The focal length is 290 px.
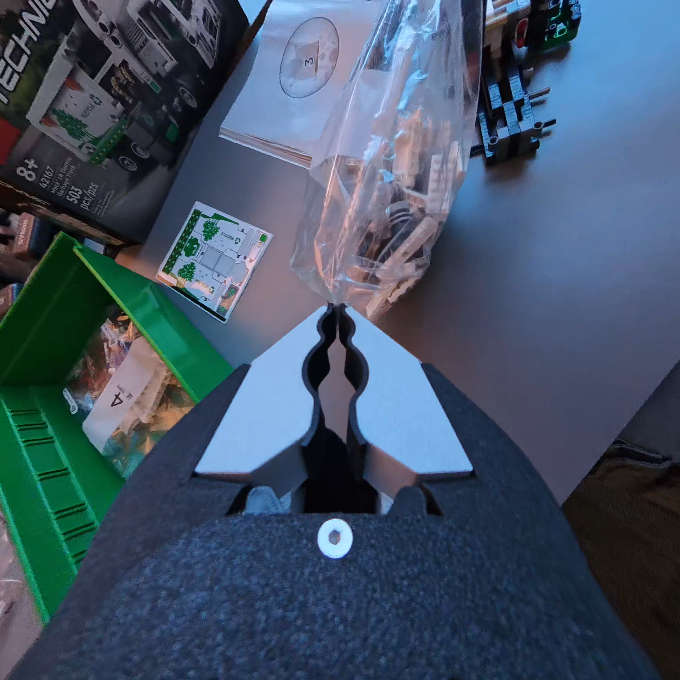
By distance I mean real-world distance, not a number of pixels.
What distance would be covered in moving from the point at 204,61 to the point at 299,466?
53.5 cm

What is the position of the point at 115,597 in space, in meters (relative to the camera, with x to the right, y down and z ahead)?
(-0.034, 0.039, 0.043)

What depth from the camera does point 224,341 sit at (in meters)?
0.33

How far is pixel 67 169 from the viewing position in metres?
0.31

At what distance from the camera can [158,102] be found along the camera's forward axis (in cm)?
35.6

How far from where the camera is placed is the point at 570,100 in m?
0.24

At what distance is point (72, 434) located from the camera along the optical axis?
13.26 inches

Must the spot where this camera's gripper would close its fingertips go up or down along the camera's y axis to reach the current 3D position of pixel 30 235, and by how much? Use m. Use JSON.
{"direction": "up", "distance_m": 0.133}

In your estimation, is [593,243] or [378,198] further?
[593,243]

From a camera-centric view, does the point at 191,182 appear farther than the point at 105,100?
Yes

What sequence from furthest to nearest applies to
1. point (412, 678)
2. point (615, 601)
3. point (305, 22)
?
point (615, 601)
point (305, 22)
point (412, 678)

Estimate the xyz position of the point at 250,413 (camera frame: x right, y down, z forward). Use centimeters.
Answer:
(-2.5, 2.0, 7.8)

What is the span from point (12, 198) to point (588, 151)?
569 mm

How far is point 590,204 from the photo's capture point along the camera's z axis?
0.23 metres

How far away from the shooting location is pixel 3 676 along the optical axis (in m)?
0.38

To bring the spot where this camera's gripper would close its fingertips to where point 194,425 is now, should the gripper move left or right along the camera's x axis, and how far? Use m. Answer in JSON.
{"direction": "left", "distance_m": 0.038}

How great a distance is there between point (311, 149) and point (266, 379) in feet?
1.08

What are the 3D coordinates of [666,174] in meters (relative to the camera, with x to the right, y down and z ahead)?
(0.242, -0.123, 0.211)

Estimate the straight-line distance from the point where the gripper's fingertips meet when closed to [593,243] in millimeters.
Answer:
216

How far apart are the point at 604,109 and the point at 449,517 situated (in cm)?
34.4

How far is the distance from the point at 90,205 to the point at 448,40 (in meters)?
0.41

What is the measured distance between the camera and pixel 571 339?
21.5 centimetres

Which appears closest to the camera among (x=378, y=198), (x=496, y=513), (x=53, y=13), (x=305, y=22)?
(x=496, y=513)

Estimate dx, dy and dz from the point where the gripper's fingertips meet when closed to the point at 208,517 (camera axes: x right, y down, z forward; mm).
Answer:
(-26, 49, -97)

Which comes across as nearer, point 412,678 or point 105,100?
point 412,678

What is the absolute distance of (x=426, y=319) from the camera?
0.834ft

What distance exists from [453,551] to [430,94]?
6.34 inches
